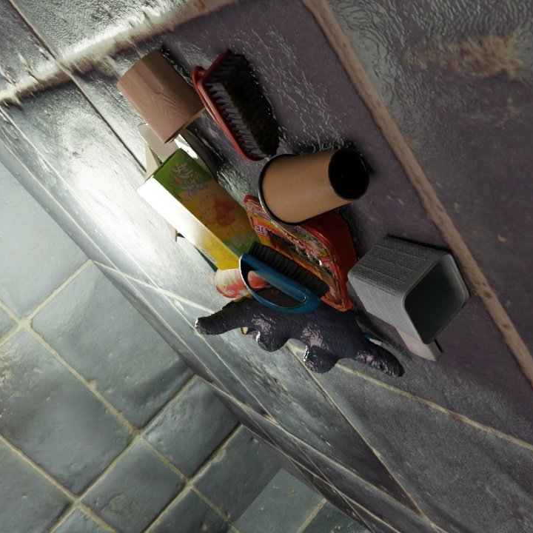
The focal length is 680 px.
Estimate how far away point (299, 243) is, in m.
0.941
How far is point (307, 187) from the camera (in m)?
0.779
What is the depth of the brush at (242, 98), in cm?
85.1
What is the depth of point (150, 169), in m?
1.318
